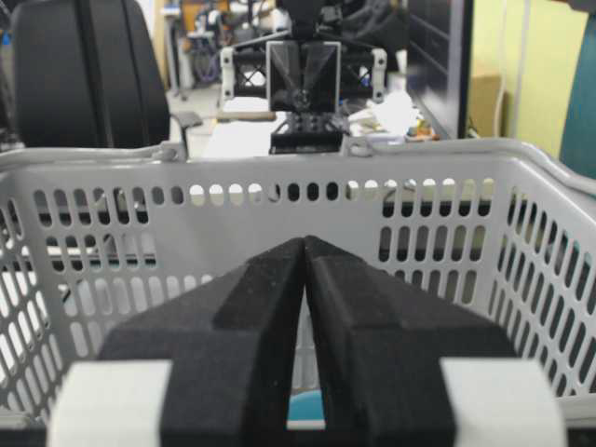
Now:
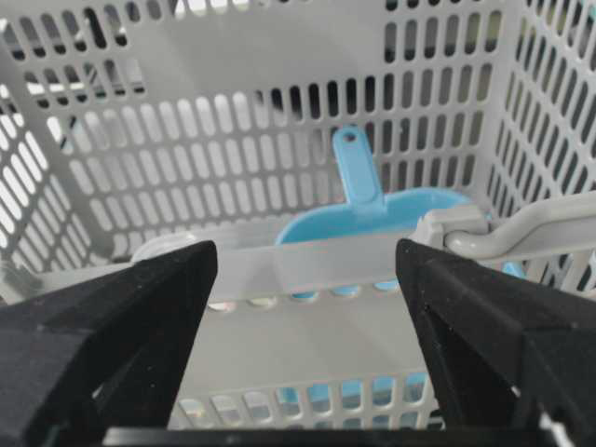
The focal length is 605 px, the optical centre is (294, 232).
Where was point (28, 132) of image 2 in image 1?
[39, 291]
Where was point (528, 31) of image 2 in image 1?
[509, 246]
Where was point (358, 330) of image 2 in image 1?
out of view
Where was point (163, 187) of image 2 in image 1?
hidden
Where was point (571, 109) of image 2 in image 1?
[549, 319]
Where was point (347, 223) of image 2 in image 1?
hidden
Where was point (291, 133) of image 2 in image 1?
hidden
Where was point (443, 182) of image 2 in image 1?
hidden
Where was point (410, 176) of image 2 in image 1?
hidden
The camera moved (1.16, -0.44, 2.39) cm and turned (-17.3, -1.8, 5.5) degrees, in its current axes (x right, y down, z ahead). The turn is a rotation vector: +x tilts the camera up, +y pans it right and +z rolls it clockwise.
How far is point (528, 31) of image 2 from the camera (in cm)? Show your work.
Same point in image 1: (509, 246)
Lens distortion: small
Corrected for the turn = (509, 246) rotated by (17.3, 1.8, -5.5) degrees = (532, 35)
Parallax in x = 532 − 528 = 4 px, too small to triangulate
Depth ≈ 42.1 cm
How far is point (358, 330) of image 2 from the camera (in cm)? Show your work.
Same point in image 1: out of view, so can't triangulate
Depth ≈ 24.1 cm
